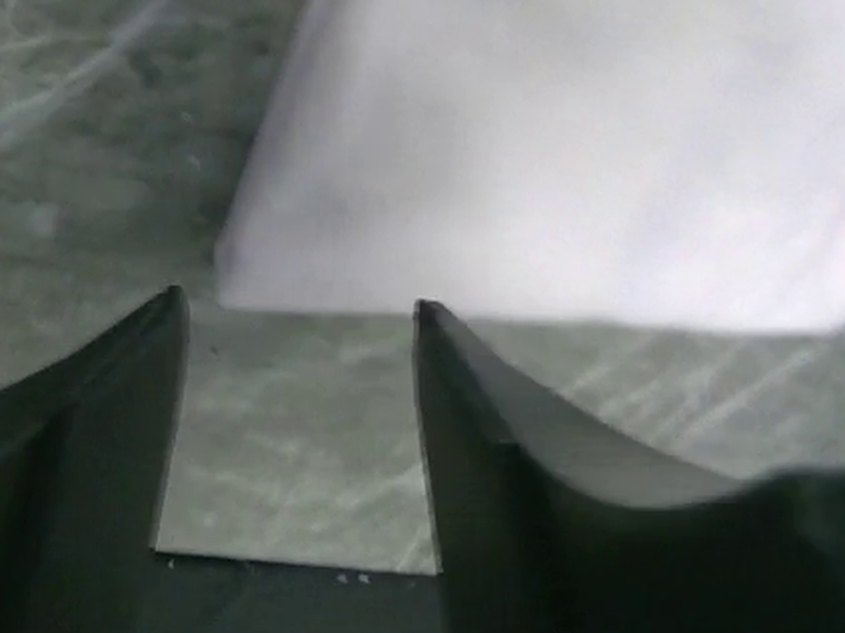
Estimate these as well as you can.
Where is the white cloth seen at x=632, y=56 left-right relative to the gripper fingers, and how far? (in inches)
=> I'd say 3.1 inches to the right.
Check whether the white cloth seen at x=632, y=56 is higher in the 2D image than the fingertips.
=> Yes.
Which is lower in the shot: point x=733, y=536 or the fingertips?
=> In the shot, point x=733, y=536 appears lower than the fingertips.
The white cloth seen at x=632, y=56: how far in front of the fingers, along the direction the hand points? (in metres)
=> About 0.070 metres, forward only.
